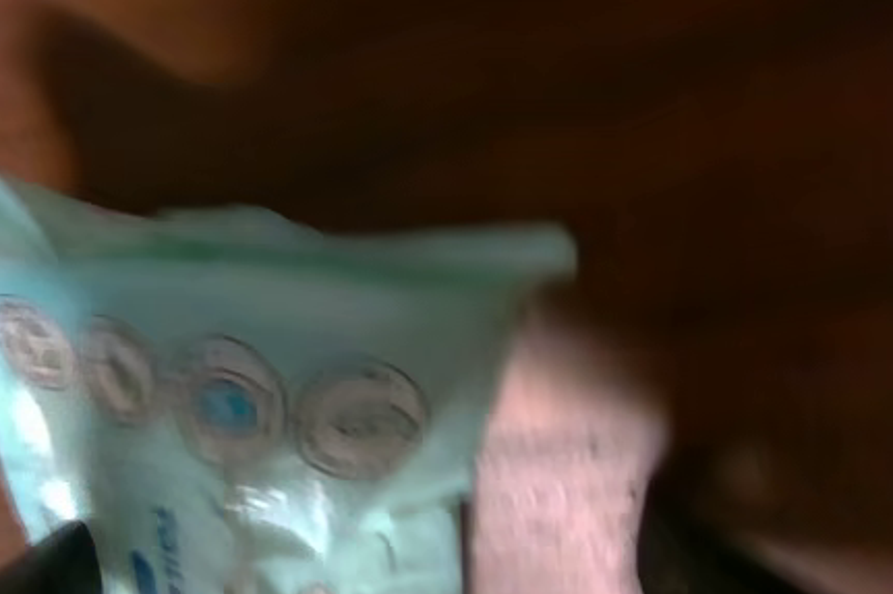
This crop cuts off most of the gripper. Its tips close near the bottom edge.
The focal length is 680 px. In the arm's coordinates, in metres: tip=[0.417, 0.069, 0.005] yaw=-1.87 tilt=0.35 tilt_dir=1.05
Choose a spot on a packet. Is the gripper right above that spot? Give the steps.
Packet: at (235, 363)
Spot straight below the gripper: (348, 566)
Error right in the image ≈ -0.007 m
Error up in the image ≈ 0.037 m
Image right, in the arm's axes = (cos(yaw), sin(yaw)) = (cos(-1.87), sin(-1.87)) = (-0.295, -0.956)
Image up, in the arm's axes = (-sin(yaw), cos(yaw)) = (0.956, -0.295)
Move = error right · image right + error up · image up = -0.007 · (-0.295, -0.956) + 0.037 · (0.956, -0.295) = (0.037, -0.004) m
Goal = tip + move = (0.417, 0.069) + (0.037, -0.004) = (0.454, 0.065) m
Distance to move = √(0.037² + (-0.004)²) = 0.037 m
Lined up (within 0.02 m)? 0.037 ≥ 0.02, so no
